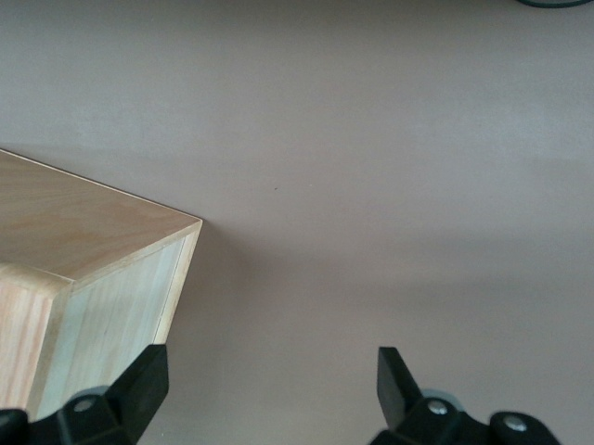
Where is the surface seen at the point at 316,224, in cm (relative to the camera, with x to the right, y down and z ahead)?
(2.0, 0.8, 55.8)

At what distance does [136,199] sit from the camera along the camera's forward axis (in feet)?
1.969

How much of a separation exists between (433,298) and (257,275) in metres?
0.276

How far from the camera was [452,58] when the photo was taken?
50.8cm

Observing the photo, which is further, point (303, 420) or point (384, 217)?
point (303, 420)

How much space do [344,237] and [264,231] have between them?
122 millimetres

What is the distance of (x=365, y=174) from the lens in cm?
54.1

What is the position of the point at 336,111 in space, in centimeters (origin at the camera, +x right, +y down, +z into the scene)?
(4.8, -15.5, 52.6)

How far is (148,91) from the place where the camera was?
534 millimetres

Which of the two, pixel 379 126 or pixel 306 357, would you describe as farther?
pixel 306 357

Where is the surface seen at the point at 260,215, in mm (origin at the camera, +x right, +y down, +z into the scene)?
(-64, -6, 558)

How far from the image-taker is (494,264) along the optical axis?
1.835 ft

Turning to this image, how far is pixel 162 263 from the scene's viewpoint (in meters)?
0.530

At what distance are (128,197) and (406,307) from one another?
0.477m

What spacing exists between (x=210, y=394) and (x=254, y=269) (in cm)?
23.4

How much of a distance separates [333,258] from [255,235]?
124 mm

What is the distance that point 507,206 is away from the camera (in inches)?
21.39

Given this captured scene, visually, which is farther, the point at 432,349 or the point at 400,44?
the point at 432,349

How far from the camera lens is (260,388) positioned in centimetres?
61.3

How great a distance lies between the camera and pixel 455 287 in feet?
1.863

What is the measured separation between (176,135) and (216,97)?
8.1 cm
